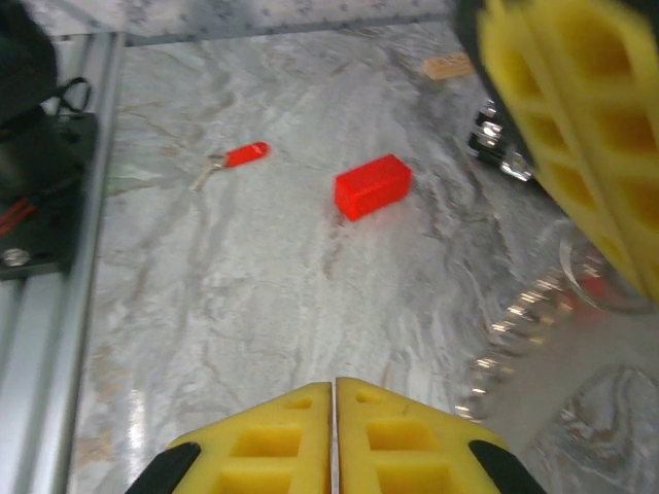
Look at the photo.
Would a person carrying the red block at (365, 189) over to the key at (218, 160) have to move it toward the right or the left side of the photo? left
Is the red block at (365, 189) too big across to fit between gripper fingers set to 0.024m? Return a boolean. true
